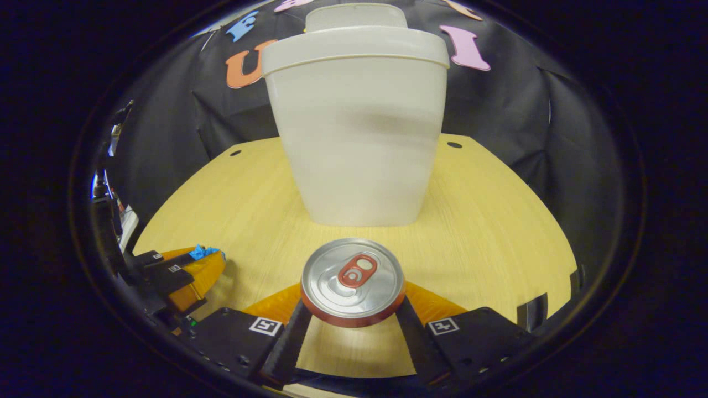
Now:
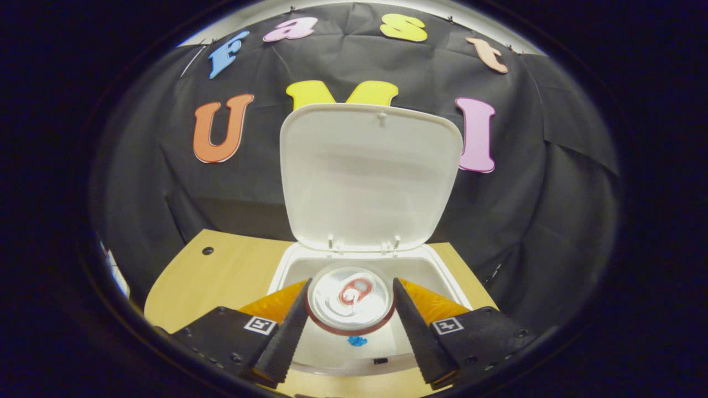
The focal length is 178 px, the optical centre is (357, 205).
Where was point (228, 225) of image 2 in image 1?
[259, 135]
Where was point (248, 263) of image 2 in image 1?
[273, 149]
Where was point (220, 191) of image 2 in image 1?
[253, 106]
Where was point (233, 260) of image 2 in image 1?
[260, 151]
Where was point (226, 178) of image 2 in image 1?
[258, 94]
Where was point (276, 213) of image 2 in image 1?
hidden
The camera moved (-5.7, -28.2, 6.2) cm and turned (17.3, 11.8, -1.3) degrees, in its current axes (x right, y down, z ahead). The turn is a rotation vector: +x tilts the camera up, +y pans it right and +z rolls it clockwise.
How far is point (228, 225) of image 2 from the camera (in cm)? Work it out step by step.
Match in image 1: (259, 135)
Lens distortion: too large to triangulate
Estimated depth ≈ 59.5 cm
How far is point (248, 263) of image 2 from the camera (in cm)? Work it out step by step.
Match in image 1: (273, 149)
Lens distortion: too large to triangulate
Estimated depth ≈ 46.0 cm
